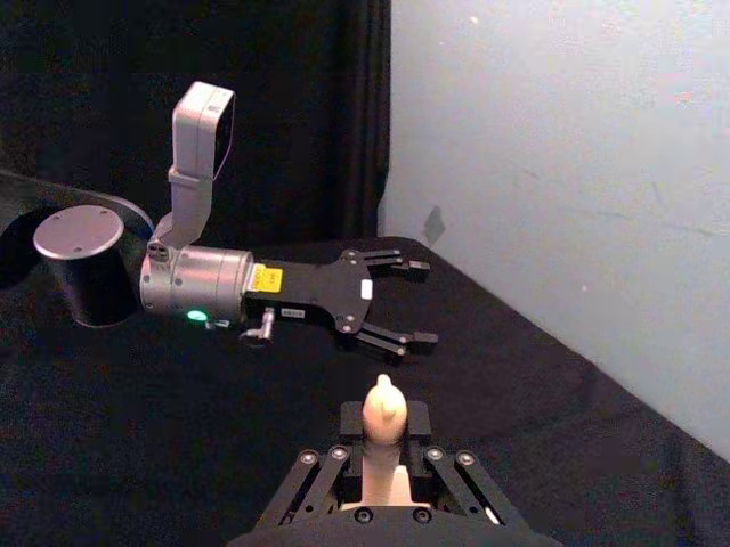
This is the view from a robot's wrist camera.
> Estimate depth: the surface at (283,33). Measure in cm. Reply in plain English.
Close to 84 centimetres.
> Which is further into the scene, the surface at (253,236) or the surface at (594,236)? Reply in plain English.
Probably the surface at (253,236).
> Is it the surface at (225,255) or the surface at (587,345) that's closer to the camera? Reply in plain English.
The surface at (225,255) is closest.
